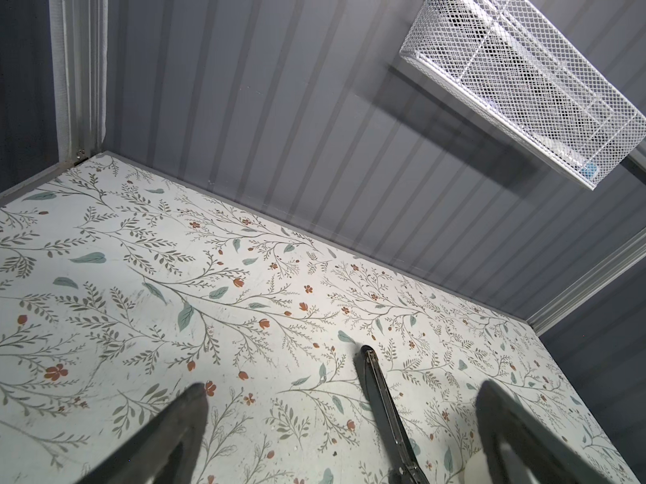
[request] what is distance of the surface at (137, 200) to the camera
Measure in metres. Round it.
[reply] 0.45
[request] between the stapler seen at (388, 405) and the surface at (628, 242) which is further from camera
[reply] surface at (628, 242)
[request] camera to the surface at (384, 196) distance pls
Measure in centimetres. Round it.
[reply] 59
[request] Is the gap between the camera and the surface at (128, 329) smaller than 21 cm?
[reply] No.
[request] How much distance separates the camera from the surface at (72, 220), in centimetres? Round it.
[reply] 38
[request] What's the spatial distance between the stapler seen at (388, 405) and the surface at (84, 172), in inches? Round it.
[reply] 22
